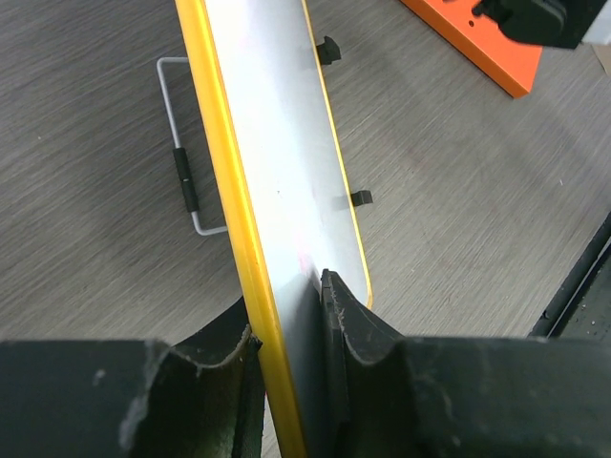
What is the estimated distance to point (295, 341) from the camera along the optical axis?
3.93 inches

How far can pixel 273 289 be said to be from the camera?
0.09 metres

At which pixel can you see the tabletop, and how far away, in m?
[96, 238], 0.291 m

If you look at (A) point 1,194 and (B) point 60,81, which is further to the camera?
(B) point 60,81

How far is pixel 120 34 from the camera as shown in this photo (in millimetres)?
313

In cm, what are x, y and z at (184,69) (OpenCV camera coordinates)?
(-10.8, -14.4, 33.1)

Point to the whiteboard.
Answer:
(285,172)

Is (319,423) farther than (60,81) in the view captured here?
No

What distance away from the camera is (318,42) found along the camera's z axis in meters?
0.39

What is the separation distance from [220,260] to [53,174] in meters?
0.14

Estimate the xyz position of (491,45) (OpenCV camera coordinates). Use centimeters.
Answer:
(22.8, -22.9, 45.7)

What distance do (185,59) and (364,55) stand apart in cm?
19.1

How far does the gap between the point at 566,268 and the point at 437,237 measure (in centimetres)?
22.3

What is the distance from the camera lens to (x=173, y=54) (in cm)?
32.8

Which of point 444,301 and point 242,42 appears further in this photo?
point 444,301

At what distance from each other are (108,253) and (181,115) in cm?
13.1

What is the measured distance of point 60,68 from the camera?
0.29 m

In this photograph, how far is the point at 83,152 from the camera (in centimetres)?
29.3

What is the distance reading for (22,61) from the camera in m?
0.28
